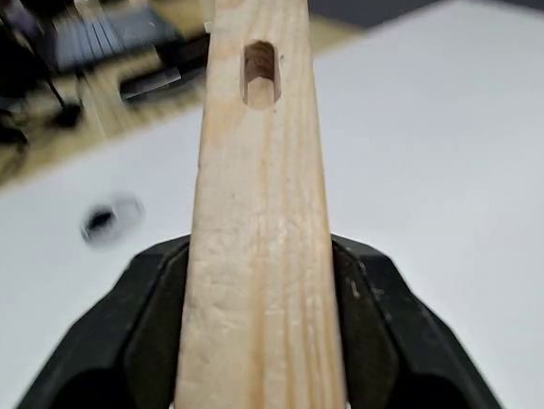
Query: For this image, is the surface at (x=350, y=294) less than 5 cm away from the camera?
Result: no
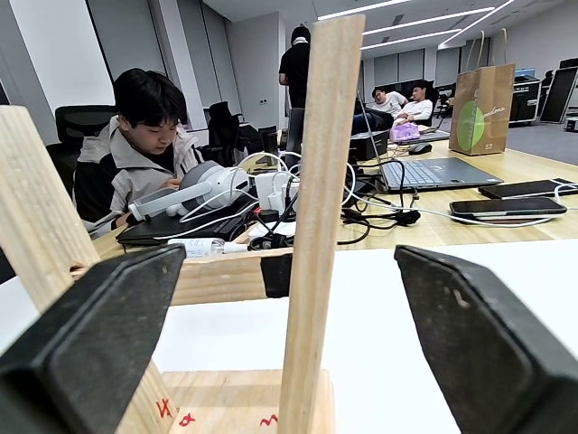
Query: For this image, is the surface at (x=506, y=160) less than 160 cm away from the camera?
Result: yes
